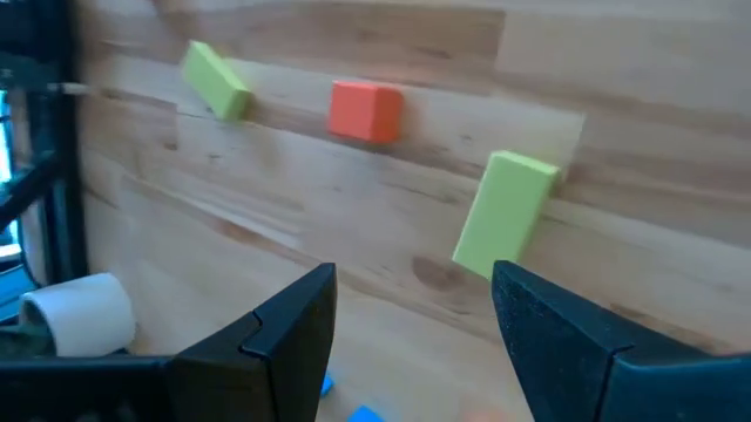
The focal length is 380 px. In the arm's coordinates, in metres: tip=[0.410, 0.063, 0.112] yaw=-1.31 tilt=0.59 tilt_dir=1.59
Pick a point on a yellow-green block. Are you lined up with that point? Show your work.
Yellow-green block: at (518, 181)
Where the gripper would land: (506, 214)
Error right in the image ≈ 0.004 m
Error up in the image ≈ 0.018 m
Image right, in the arm's axes = (cos(yaw), sin(yaw)) = (cos(-1.31), sin(-1.31)) = (0.258, -0.966)
Image up, in the arm's axes = (-sin(yaw), cos(yaw)) = (0.966, 0.258)
Move = error right * image right + error up * image up = 0.004 * (0.258, -0.966) + 0.018 * (0.966, 0.258) = (0.018, 0.001) m
New position = tip + move = (0.410, 0.063) + (0.018, 0.001) = (0.428, 0.064) m
Length of the move = sqrt(0.018^2 + 0.001^2) = 0.018 m
Lined up (within 0.02 m)? 0.018 < 0.02, so yes
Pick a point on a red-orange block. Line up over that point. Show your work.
Red-orange block: at (366, 103)
Where the gripper would land: (506, 214)
Error right in the image ≈ -0.079 m
Error up in the image ≈ 0.054 m
Image right, in the arm's axes = (cos(yaw), sin(yaw)) = (cos(-1.31), sin(-1.31)) = (0.258, -0.966)
Image up, in the arm's axes = (-sin(yaw), cos(yaw)) = (0.966, 0.258)
Move = error right * image right + error up * image up = -0.079 * (0.258, -0.966) + 0.054 * (0.966, 0.258) = (0.032, 0.090) m
New position = tip + move = (0.410, 0.063) + (0.032, 0.090) = (0.442, 0.153) m
Length of the move = sqrt(0.032^2 + 0.090^2) = 0.096 m
Lined up already (within 0.02 m)? 0.096 >= 0.02, so no
